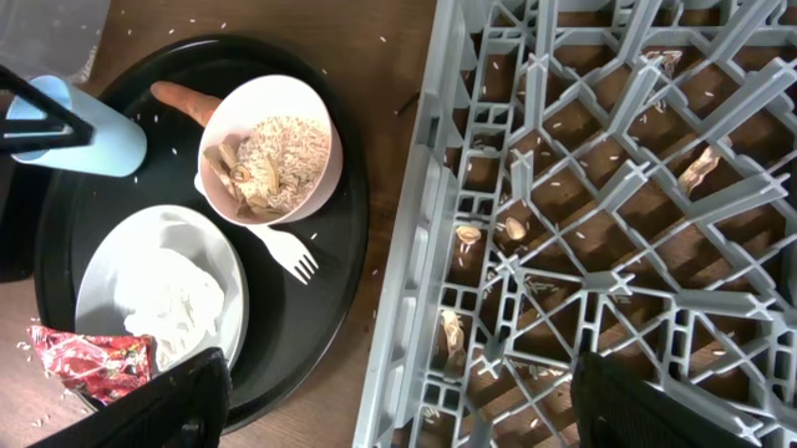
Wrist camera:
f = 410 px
The estimated width of the red wrapper is 5 cm.
Measured from the camera, the round black tray is 32 cm away.
The estimated distance from the round black tray at (336, 311) to the red wrapper at (87, 355) is 23 cm.
